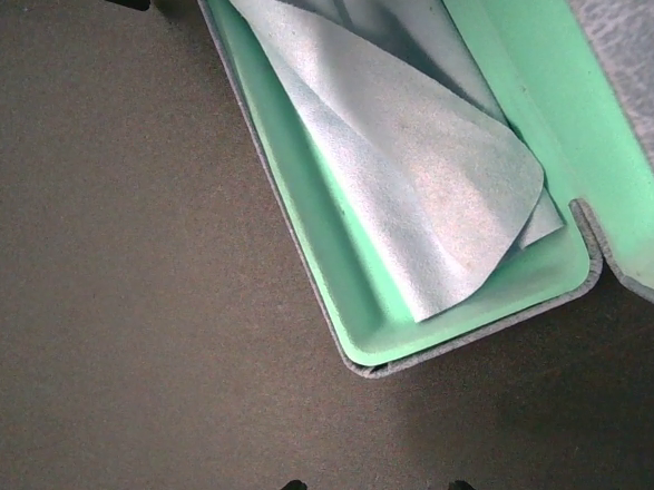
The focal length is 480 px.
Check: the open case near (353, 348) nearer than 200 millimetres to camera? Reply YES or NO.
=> YES
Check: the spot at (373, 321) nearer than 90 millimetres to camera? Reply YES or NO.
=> NO
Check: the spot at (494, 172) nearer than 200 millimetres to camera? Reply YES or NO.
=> YES
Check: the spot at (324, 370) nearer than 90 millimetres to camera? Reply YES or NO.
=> NO
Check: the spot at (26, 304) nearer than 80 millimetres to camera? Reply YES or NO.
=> NO
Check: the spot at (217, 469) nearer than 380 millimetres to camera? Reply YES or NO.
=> YES
